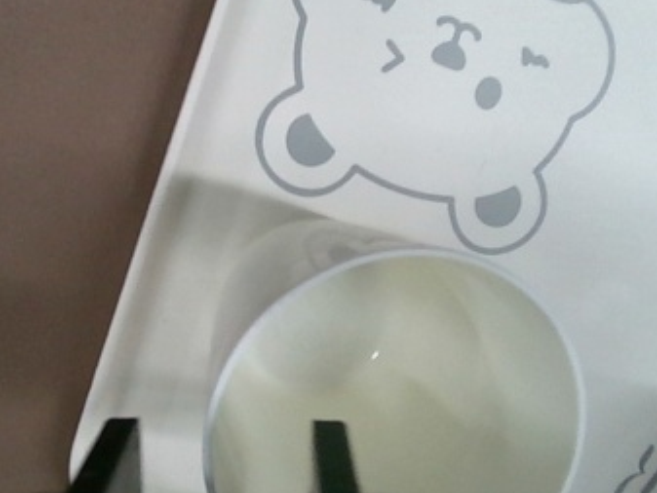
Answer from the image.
Estimate the camera's range to the spot at <117, 392>. (Unit: m)

Around 0.213m

How far from the camera would you say the spot at <361, 84> is (m)?

Around 0.214m

What depth would a depth sensor at the camera report for the spot at <277, 172> (m)?

Around 0.214m

Between the spot at <377, 67> and the spot at <162, 108>, what's the distance (m)?

Around 0.062m

How far is the spot at <303, 488> from me, looking through this camera (m)?

Around 0.188m

